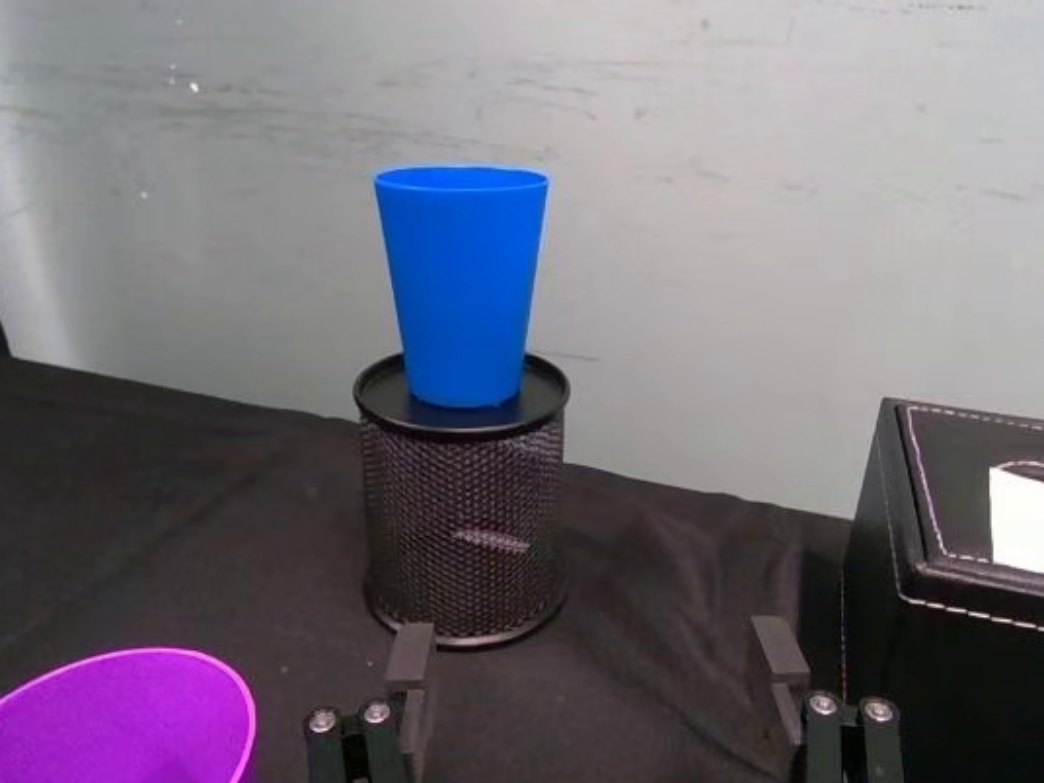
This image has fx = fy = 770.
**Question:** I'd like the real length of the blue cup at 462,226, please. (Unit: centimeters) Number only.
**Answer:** 9.5

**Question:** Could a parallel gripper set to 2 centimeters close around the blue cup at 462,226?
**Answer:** No

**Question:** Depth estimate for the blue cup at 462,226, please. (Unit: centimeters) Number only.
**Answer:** 25.1

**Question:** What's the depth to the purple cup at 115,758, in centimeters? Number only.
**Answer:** 18.6

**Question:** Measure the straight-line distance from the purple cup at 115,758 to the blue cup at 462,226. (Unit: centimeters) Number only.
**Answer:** 17.7

